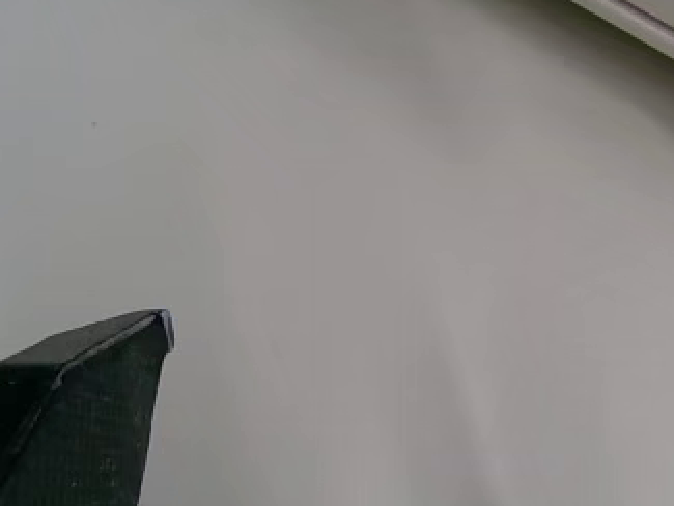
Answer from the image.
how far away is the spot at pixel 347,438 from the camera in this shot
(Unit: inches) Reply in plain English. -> The distance from the camera to the spot at pixel 347,438 is 7.2 in.
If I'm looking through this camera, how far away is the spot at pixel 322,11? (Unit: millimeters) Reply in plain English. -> From where the picture was taken, the spot at pixel 322,11 is about 304 mm away.
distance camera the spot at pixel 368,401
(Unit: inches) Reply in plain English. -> Relative to the camera, the spot at pixel 368,401 sits at a depth of 7.5 in.
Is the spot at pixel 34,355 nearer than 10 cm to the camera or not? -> yep
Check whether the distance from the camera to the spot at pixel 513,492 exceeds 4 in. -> yep
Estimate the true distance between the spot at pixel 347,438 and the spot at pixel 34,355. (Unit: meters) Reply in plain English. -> In the real scene, the spot at pixel 347,438 and the spot at pixel 34,355 are separated by 0.111 m, point to point.
